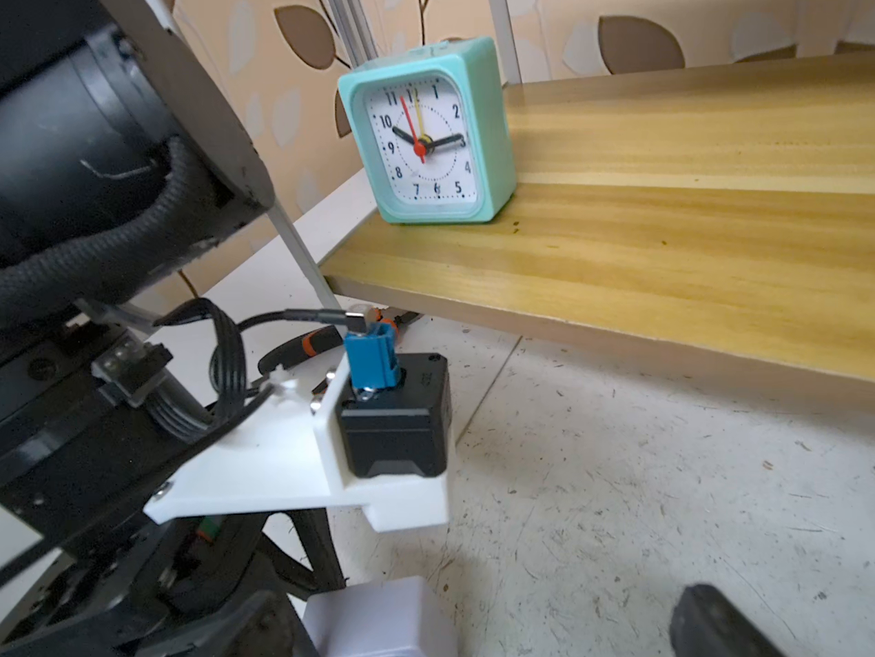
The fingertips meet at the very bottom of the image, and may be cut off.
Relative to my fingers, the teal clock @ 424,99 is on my left.
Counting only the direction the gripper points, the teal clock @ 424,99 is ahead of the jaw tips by 14 centimeters.
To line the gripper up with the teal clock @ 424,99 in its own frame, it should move 2 centimeters left and 9 centimeters up.
